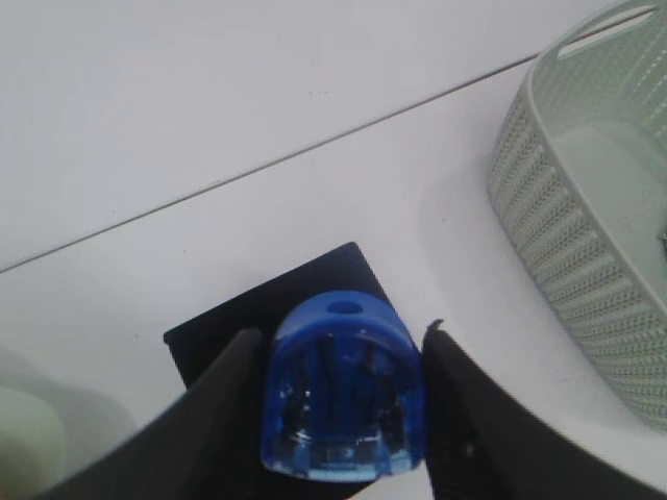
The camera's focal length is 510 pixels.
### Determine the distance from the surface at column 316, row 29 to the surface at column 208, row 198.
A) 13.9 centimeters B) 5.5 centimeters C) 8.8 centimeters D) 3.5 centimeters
A) 13.9 centimeters

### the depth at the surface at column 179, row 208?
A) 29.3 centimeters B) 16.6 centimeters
A) 29.3 centimeters

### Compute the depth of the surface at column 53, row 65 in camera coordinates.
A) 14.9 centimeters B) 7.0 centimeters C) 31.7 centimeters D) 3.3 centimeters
C) 31.7 centimeters

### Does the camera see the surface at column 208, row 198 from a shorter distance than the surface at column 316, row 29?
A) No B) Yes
B) Yes

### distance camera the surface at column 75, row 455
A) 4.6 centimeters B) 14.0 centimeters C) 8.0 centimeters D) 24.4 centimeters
D) 24.4 centimeters

